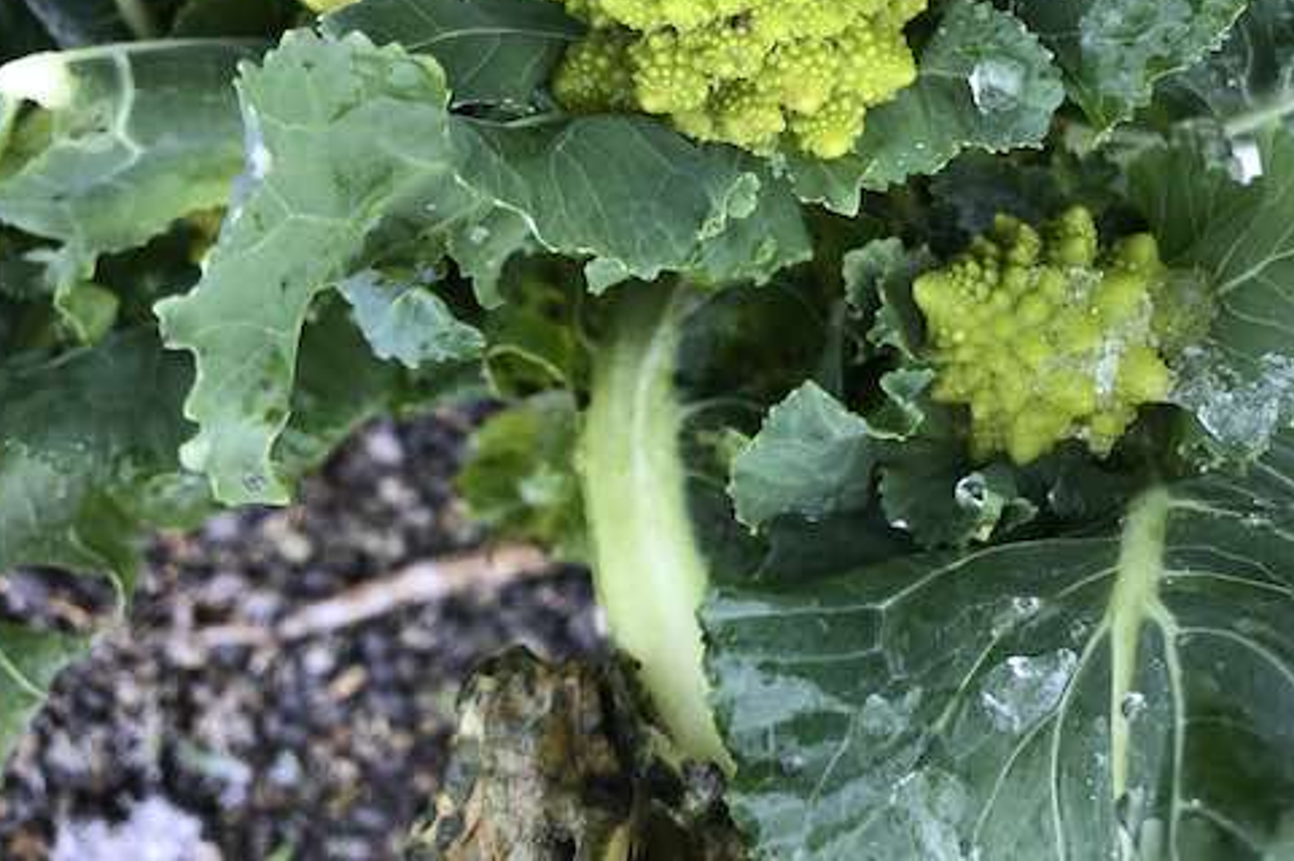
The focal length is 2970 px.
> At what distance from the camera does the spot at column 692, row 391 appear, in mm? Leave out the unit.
615
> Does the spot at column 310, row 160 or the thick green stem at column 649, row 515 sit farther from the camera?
thick green stem at column 649, row 515
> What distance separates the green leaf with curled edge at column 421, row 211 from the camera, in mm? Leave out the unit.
539
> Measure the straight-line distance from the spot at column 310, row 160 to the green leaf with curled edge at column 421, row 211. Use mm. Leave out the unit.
38
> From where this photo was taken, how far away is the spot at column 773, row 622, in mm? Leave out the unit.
552
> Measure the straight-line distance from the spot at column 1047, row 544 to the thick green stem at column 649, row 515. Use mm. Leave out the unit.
92
